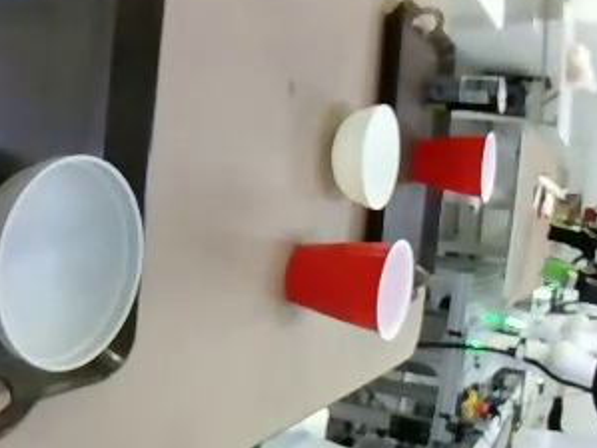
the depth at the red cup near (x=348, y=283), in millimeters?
About 677 mm
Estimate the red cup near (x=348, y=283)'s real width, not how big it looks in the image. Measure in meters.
About 0.075 m
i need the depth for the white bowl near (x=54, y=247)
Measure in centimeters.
About 40.8 cm
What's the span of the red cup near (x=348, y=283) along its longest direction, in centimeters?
About 12.8 cm
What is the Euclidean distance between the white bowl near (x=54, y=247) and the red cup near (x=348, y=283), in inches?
About 13.6 in
